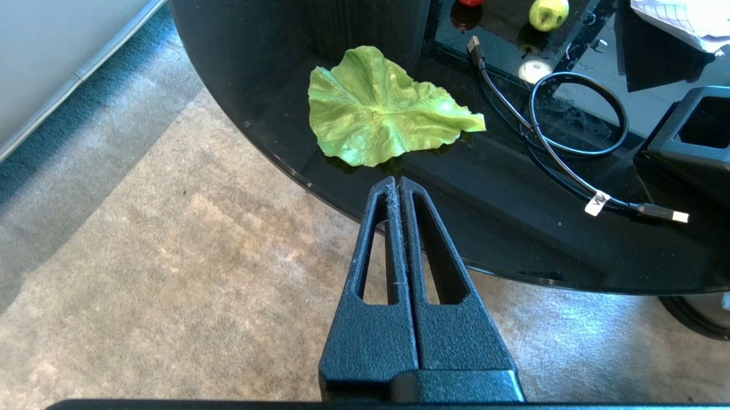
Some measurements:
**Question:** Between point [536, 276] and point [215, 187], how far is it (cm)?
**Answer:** Around 69.2 cm.

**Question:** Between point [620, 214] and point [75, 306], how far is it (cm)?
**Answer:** Around 92.8 cm.

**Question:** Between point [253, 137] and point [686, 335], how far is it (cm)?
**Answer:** Around 84.7 cm.

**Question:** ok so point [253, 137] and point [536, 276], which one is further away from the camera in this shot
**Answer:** Point [253, 137].

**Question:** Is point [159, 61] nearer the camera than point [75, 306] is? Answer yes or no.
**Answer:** No.

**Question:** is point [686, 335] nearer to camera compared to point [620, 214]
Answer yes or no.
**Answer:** No.

